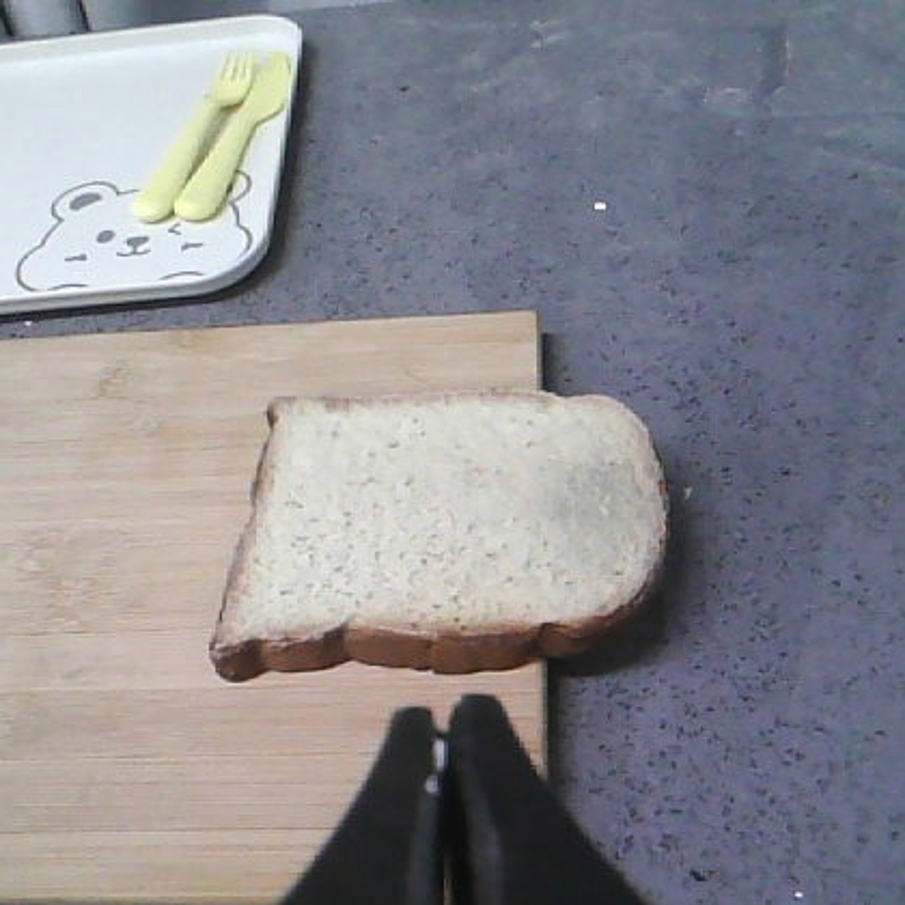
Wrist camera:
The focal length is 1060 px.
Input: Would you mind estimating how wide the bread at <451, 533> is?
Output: around 5.3 in
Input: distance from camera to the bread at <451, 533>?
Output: around 13.3 in
